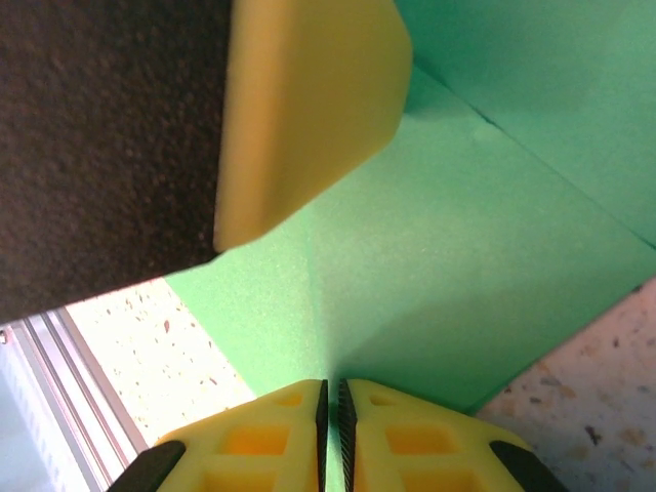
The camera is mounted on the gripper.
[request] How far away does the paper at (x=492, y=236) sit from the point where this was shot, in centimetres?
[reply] About 6.9 centimetres.
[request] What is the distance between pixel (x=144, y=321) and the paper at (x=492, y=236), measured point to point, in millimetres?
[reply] About 135 millimetres.
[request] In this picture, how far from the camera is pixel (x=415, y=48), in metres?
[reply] About 0.072 metres.
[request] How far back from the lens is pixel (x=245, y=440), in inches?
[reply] About 2.7 inches.
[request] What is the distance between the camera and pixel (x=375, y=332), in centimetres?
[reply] About 8.7 centimetres.
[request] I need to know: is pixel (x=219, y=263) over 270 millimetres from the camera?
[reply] No.
